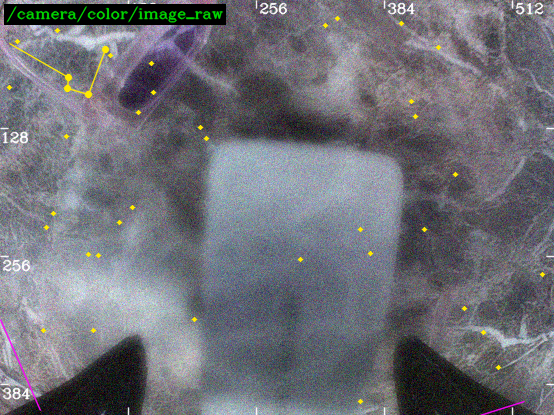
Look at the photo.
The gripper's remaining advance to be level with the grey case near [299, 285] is 1cm.
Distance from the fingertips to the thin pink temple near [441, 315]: 10cm.
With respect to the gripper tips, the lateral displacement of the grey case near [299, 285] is 1cm to the right.
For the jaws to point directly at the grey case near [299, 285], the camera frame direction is up.
